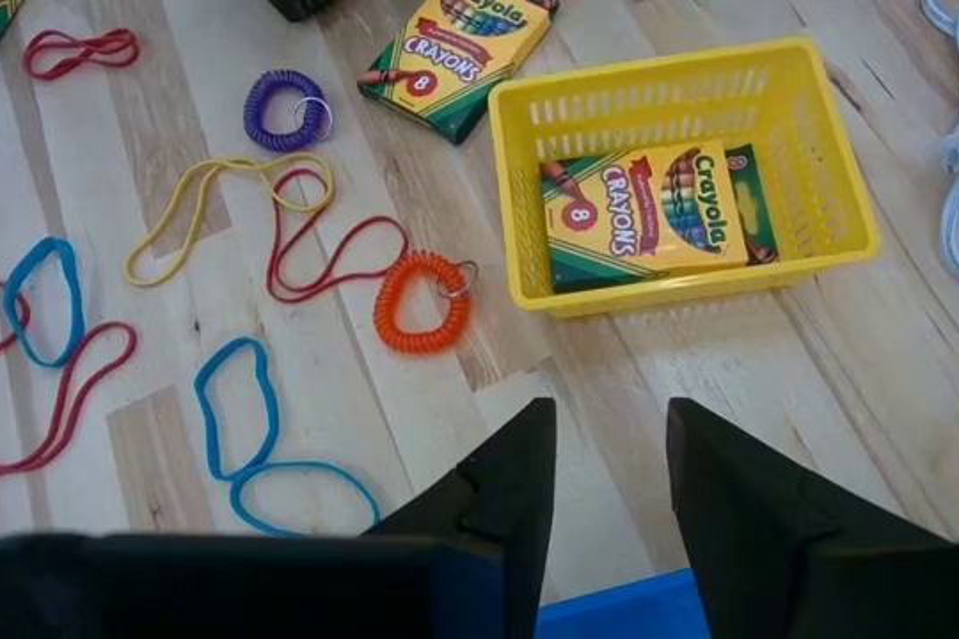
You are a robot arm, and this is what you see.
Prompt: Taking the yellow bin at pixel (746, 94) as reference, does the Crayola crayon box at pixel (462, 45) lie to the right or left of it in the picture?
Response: left

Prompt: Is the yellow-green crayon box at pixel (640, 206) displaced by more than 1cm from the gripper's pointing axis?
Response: yes

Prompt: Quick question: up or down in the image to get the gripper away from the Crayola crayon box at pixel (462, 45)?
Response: down

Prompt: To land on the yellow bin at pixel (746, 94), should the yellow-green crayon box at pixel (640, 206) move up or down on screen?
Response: up

